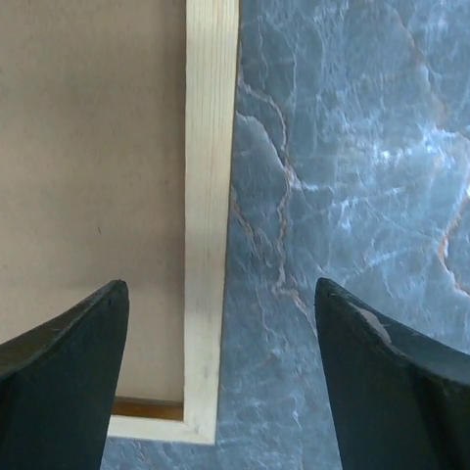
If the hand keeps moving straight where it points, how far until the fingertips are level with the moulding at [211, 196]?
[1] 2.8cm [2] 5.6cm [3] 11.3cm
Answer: [1] 2.8cm
